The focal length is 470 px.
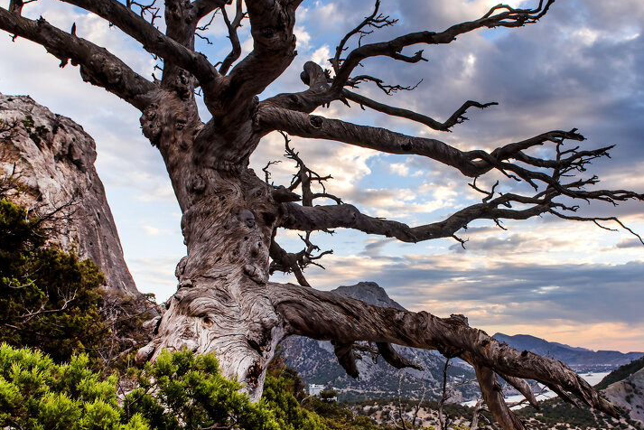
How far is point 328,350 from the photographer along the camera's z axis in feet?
244

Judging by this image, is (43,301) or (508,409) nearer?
(508,409)

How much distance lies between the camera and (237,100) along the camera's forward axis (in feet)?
18.5

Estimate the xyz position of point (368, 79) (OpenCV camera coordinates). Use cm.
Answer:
(78, -215, 759)

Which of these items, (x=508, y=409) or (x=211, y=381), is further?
(x=508, y=409)

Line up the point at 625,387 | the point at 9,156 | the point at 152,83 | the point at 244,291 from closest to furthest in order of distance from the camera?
the point at 244,291 < the point at 152,83 < the point at 9,156 < the point at 625,387

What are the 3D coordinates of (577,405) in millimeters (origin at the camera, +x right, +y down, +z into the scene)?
(2820, 2092, 4855)

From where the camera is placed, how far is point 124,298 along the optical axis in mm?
15279

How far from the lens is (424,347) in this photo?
5425mm

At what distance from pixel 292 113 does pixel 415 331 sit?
3.11 metres

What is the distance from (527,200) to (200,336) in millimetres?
5387

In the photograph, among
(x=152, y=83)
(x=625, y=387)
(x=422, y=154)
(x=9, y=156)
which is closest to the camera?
(x=422, y=154)

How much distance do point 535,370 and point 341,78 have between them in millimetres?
4358

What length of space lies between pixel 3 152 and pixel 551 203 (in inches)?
649

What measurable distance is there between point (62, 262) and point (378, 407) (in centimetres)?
2961

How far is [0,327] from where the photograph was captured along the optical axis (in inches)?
281

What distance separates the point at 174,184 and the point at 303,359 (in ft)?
234

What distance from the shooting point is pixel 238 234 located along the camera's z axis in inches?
224

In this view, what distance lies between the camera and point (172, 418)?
268 cm

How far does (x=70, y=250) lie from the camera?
8.69 metres

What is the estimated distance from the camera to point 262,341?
4.66 m

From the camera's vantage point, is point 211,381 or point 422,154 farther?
point 422,154

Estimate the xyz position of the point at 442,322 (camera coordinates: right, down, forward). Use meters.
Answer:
(1.42, 1.27, 5.33)
